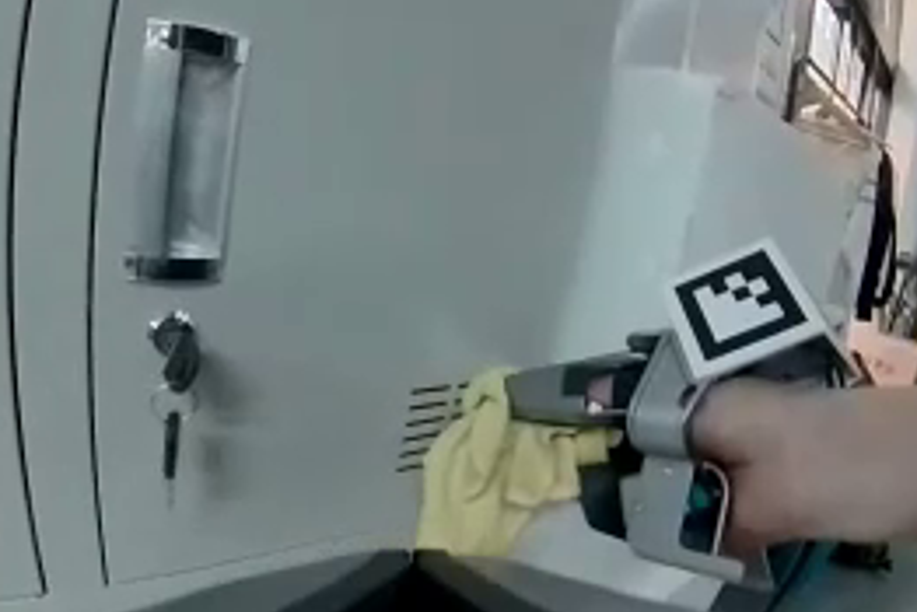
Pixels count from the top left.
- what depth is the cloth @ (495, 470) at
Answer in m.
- Approximately 0.312m
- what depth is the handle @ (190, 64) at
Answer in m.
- Approximately 0.194m
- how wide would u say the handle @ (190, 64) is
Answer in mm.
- Approximately 40mm
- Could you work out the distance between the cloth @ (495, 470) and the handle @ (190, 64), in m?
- Approximately 0.272m
